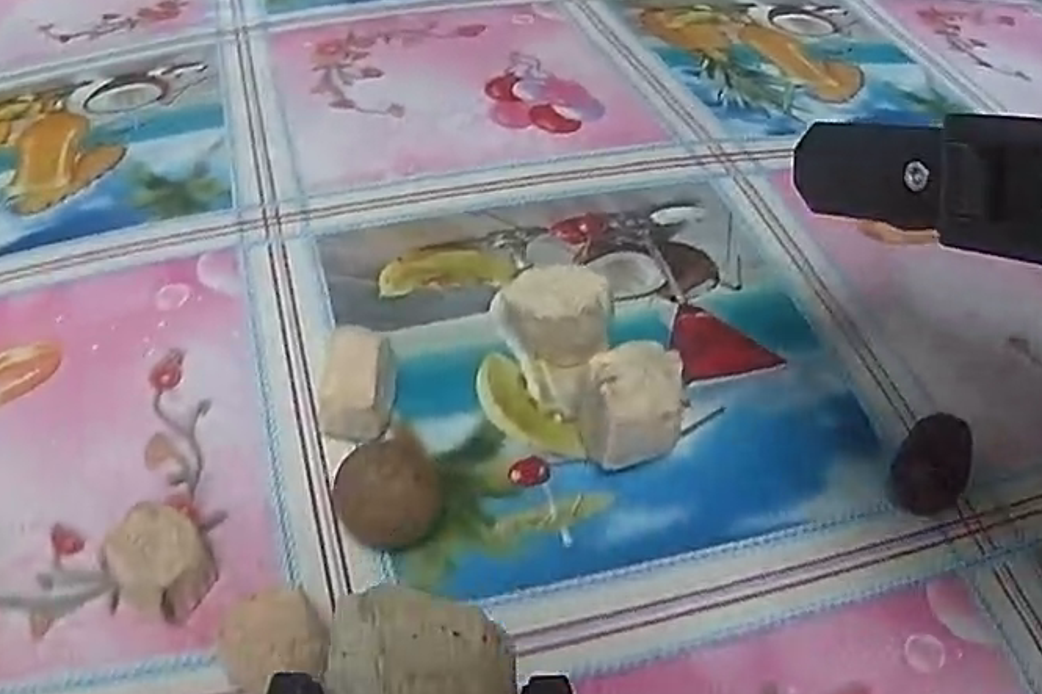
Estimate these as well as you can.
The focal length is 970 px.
Input: From the camera, how far is the beige chunk at [417, 668]?
Output: Somewhere near 11.2cm.
Input: how far is the beige chunk at [417, 668] from the tan round ball at [392, 498] in real life
Output: Approximately 8.2cm.
Input: check: width of the tan round ball at [392, 498] < 5cm? Answer yes or no.
Output: yes
Input: camera to the tan round ball at [392, 498] distance pls
Output: Maybe 19.1cm.
